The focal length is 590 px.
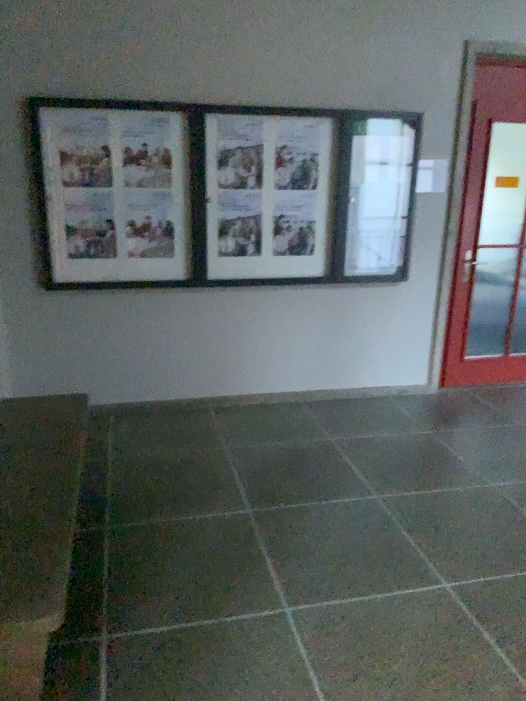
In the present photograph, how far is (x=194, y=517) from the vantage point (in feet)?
9.26

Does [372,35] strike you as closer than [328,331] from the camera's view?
Yes

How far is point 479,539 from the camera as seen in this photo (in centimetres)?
269

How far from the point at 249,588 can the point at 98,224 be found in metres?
2.39

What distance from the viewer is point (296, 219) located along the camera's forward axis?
397 centimetres

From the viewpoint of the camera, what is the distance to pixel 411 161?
4043 mm

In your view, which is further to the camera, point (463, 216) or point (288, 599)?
point (463, 216)

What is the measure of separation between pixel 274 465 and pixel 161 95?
91.1 inches

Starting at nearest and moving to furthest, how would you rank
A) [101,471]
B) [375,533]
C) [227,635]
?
[227,635] → [375,533] → [101,471]

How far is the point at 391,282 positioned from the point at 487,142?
119 cm

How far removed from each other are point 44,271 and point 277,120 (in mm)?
1759

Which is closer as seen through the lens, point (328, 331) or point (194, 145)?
point (194, 145)

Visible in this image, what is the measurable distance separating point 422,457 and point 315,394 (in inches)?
42.6

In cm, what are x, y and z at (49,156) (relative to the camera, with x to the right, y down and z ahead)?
(-127, -111, 349)

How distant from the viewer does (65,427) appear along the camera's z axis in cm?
269

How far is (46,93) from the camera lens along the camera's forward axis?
341cm

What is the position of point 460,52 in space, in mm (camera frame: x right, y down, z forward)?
(1320, -1935, 3902)

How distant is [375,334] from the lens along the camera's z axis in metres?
4.35

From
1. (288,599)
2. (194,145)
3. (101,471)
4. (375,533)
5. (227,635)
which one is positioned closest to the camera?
(227,635)

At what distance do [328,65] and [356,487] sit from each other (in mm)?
2611

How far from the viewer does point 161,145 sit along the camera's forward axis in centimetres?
363

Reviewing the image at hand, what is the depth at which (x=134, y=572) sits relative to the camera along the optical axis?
7.94 ft

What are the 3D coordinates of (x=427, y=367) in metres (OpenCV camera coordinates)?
(1.27, 0.19, 4.50)
